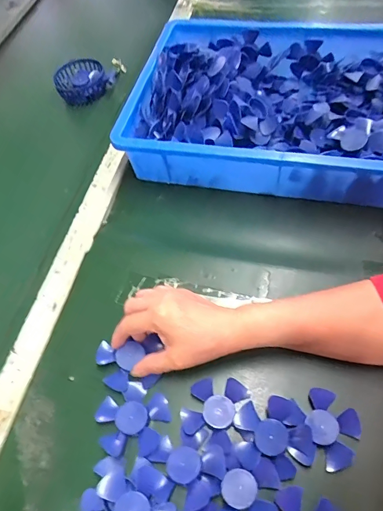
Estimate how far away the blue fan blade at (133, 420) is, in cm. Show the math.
Edges: (118, 372), (118, 457)
True size ≈ 8.5 cm
Size in the image = 457 - 372 = 85 px
Focal length ≈ 370 px
Depth = focal length * true size / size in the image = 370 * 8.5 / 85 = 37.0 cm
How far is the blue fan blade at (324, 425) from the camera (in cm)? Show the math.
Edges: (327, 389), (304, 466)
True size ≈ 7.6 cm
Size in the image = sqrt((327 - 304)^2 + (466 - 389)^2) = 80 px
Depth = focal length * true size / size in the image = 370 * 7.6 / 80 = 35.1 cm
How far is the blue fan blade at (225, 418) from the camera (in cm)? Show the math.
Edges: (180, 418), (260, 418)
True size ≈ 7.9 cm
Size in the image = 260 - 180 = 80 px
Depth = focal length * true size / size in the image = 370 * 7.9 / 80 = 36.5 cm
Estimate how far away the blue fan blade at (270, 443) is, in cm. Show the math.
Edges: (250, 400), (308, 467)
True size ≈ 8.4 cm
Size in the image = sqrt((308 - 250)^2 + (467 - 400)^2) = 89 px
Depth = focal length * true size / size in the image = 370 * 8.4 / 89 = 34.9 cm
